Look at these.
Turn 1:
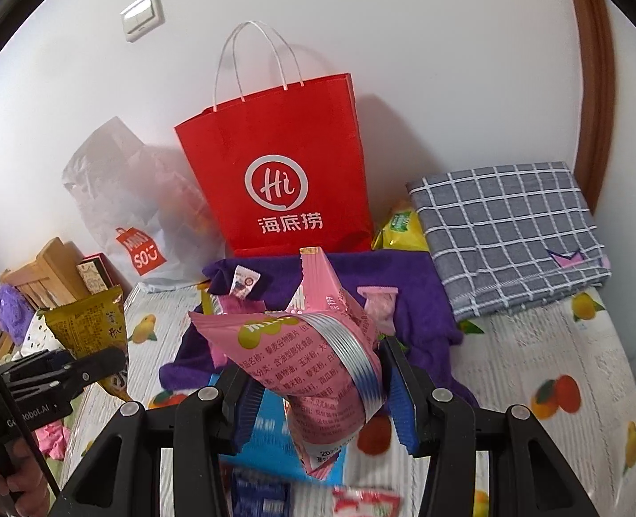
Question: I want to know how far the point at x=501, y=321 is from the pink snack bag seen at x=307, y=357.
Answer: 324 mm

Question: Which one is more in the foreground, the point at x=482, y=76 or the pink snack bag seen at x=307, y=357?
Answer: the pink snack bag seen at x=307, y=357

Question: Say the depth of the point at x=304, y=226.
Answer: 386 mm

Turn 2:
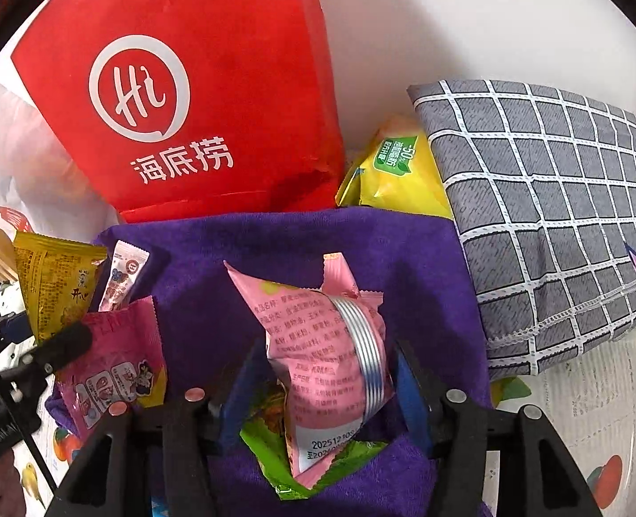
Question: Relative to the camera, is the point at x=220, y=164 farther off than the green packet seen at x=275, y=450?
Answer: yep

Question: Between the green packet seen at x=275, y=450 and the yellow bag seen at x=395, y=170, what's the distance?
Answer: 189 mm

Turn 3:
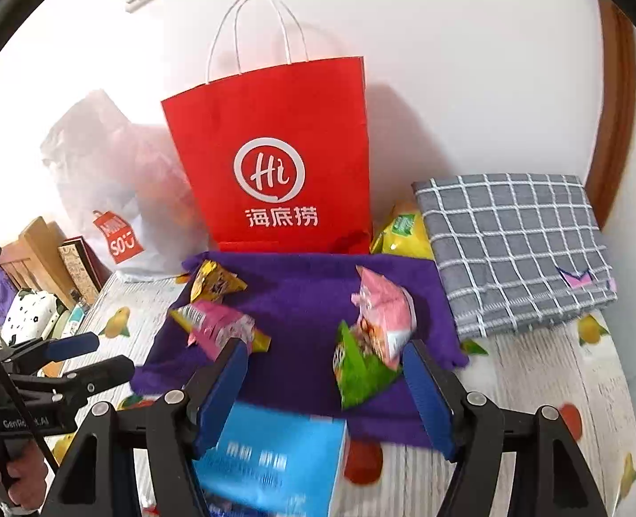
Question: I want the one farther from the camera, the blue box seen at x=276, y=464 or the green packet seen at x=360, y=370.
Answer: the green packet

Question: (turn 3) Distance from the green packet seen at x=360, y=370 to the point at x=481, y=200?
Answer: 287 mm

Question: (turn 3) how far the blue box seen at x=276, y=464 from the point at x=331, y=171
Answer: 281 mm

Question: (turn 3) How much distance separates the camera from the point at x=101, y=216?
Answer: 314 mm

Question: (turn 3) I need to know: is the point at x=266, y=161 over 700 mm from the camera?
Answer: nope

